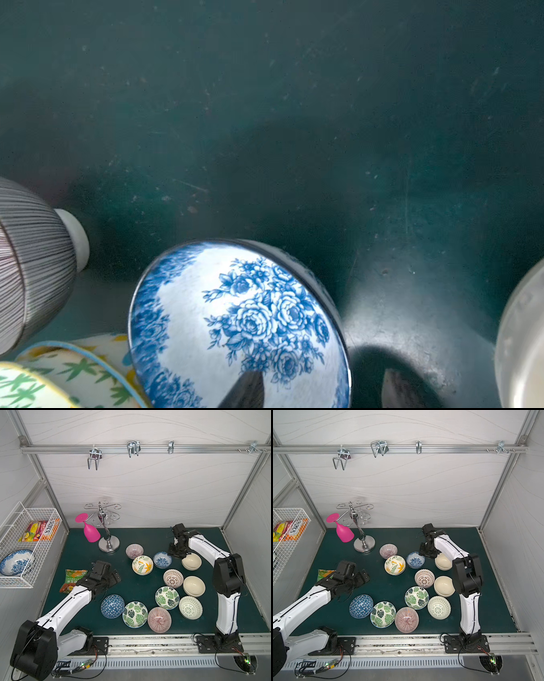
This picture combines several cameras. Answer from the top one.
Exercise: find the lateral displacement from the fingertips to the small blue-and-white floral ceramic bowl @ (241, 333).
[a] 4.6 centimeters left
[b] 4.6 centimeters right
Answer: a
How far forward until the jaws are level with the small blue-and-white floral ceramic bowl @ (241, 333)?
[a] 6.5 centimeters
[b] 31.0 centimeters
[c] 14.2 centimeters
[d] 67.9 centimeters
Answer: a
